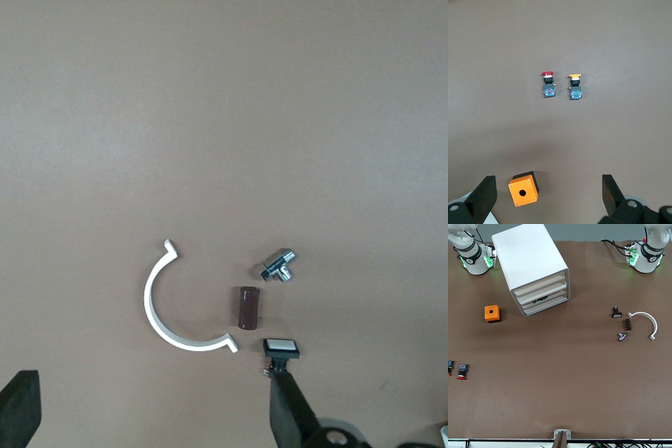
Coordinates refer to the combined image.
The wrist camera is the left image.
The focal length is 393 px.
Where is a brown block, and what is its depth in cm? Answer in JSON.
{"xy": [246, 307], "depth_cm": 58.6}
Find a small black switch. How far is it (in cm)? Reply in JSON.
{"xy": [279, 349], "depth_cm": 58.5}
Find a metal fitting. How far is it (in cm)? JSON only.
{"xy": [279, 264], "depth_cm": 58.1}
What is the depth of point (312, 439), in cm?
10.9
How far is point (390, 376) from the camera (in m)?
0.614
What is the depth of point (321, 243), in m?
0.587
